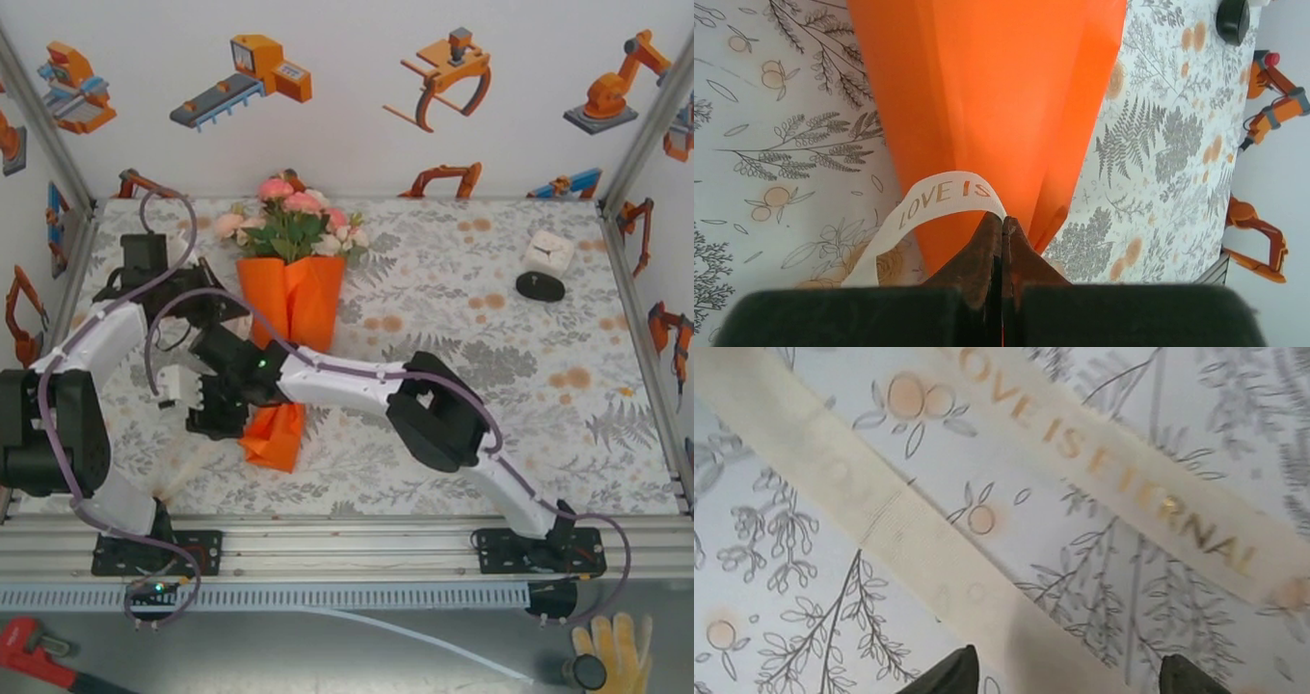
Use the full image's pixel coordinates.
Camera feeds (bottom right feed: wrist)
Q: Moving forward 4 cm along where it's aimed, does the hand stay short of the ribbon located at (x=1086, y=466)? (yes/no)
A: Yes
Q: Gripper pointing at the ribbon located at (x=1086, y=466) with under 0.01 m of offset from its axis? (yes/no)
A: No
